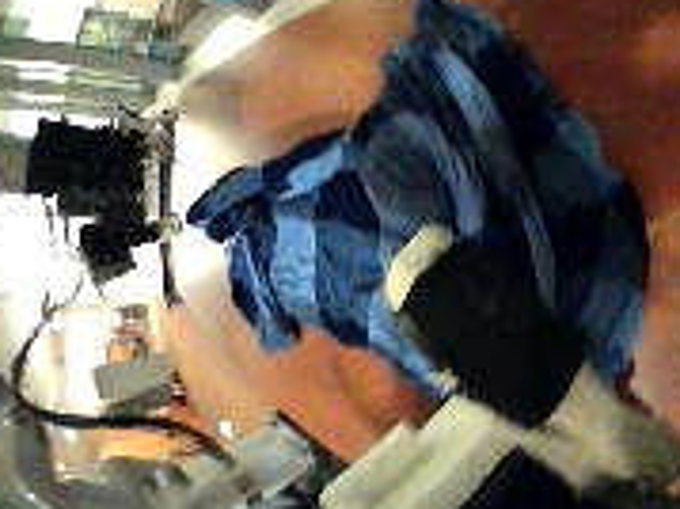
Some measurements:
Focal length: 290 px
Input: What is the distance between the camera and pixel <260, 332>?
[A] 404mm [B] 187mm
Output: A
Input: How distant is pixel <241, 207> from pixel <340, 294>?
[A] 1568mm [B] 762mm [C] 370mm [D] 180mm
Output: D
Input: Pick the farther one: pixel <431, 172> or pixel <233, 32>.
[A] pixel <431, 172> [B] pixel <233, 32>
Output: B
Input: Quick one: depth of pixel <340, 294>?
[A] 156mm [B] 279mm [C] 88mm
Output: B
